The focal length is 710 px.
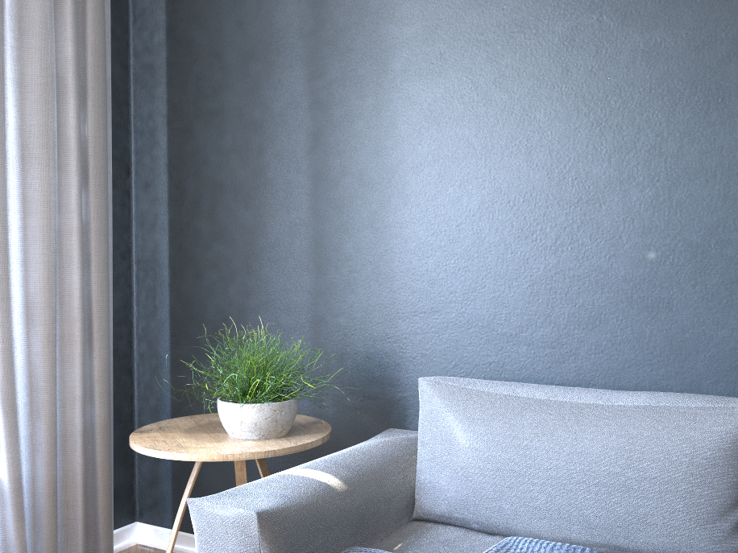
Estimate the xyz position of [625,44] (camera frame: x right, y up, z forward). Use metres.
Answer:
(0.70, 0.63, 1.96)

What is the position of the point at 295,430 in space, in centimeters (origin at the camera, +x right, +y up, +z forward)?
(-22, -46, 215)

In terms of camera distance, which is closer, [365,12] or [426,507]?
[426,507]

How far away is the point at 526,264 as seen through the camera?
2.10 metres

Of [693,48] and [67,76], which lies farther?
[67,76]

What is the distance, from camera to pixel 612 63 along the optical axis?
6.49ft

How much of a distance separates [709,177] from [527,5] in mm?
723

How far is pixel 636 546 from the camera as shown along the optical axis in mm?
1568

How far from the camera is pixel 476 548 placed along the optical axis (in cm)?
169

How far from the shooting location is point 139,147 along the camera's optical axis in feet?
9.43

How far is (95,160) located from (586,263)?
5.44ft

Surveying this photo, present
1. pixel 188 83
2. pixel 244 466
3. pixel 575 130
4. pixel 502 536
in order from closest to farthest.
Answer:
pixel 502 536 < pixel 575 130 < pixel 244 466 < pixel 188 83

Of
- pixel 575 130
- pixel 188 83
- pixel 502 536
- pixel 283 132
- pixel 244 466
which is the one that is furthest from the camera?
pixel 188 83

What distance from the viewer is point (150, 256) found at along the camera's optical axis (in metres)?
2.85

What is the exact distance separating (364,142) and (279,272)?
55 centimetres

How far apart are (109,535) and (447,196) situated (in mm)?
1667

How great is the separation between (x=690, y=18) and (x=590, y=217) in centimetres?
57

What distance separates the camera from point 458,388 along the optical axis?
1.87 metres

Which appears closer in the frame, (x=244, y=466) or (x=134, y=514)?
(x=244, y=466)

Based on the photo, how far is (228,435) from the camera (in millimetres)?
2089

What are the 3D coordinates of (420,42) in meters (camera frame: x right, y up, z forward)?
(0.16, 0.74, 2.27)

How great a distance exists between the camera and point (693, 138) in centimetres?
188

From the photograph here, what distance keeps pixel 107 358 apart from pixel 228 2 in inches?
53.4
